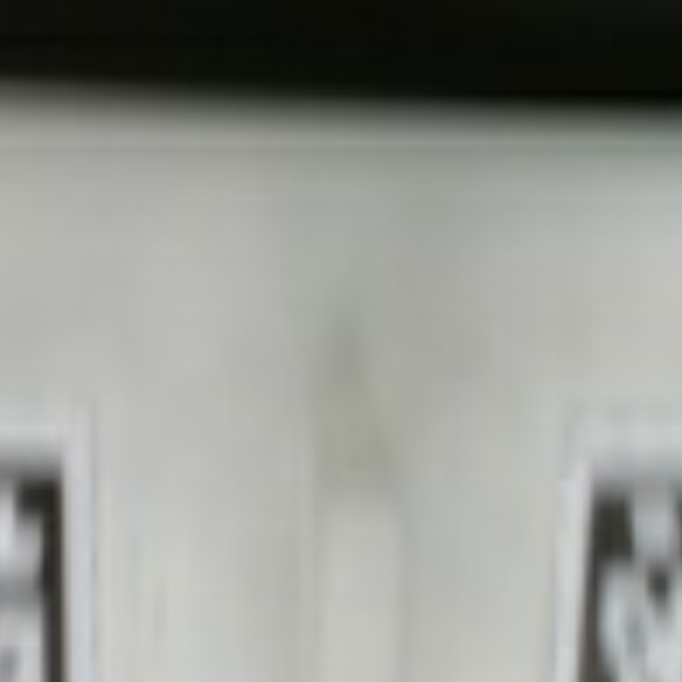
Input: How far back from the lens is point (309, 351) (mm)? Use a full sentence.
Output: By my estimate, point (309, 351) is 113 mm from the camera.
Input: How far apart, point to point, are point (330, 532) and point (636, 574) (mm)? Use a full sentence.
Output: Point (636, 574) lies at a distance from point (330, 532) of about 37 mm.
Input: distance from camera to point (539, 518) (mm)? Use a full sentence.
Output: The depth at point (539, 518) is 120 mm.
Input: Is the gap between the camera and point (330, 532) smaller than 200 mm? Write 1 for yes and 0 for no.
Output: 1
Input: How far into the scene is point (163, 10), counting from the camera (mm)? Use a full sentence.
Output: Seen from the camera, point (163, 10) lies at a depth of 112 mm.
